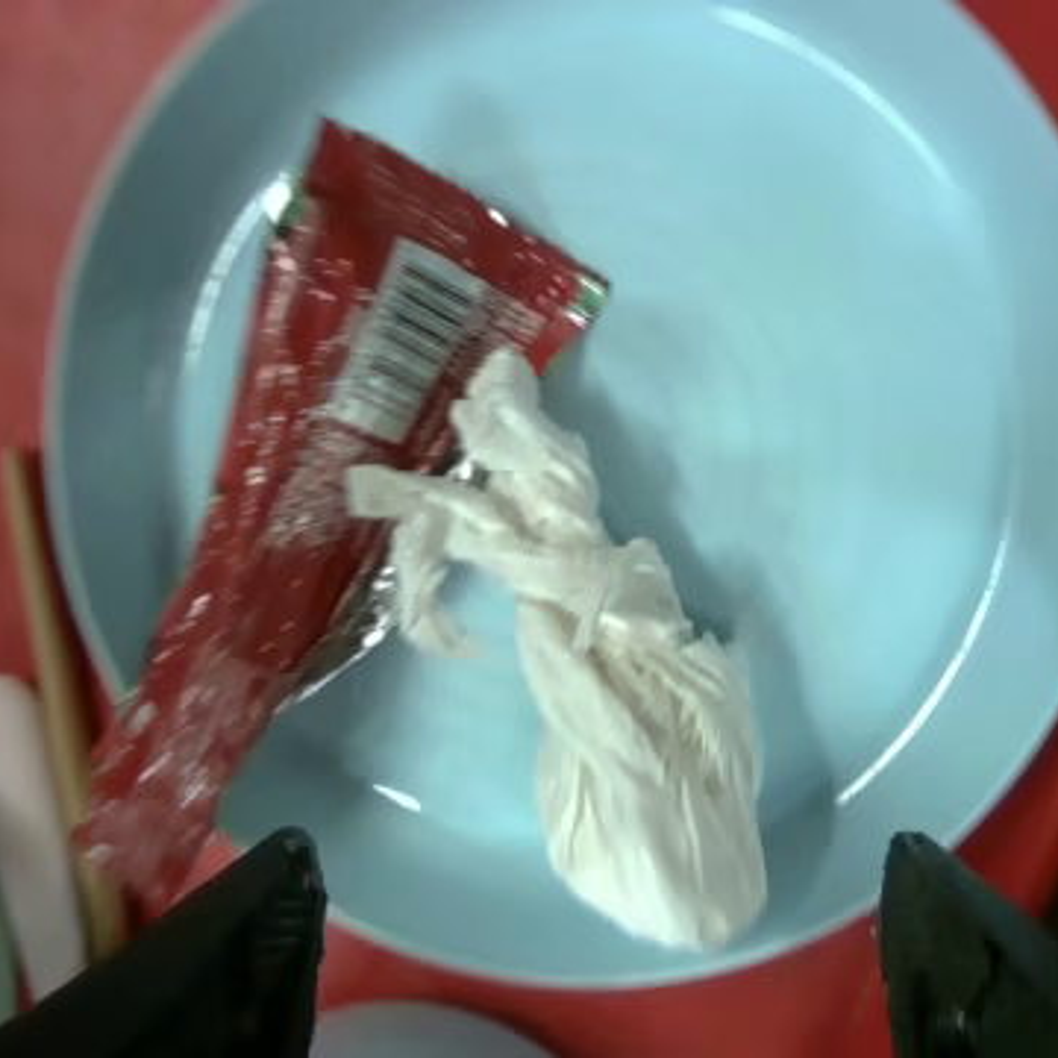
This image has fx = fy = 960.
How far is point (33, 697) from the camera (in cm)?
20.4
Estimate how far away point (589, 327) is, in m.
0.172
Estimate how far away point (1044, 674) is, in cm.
14.4
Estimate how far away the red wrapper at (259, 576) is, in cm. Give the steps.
True size ≈ 13.2 cm
Opposite edges: (103, 860), (472, 194)
Apparent size = sqrt((472 - 103)^2 + (860 - 194)^2) = 761 px
Distance = focal length * true size / apparent size = 960 * 13.2 / 761 = 16.7 cm
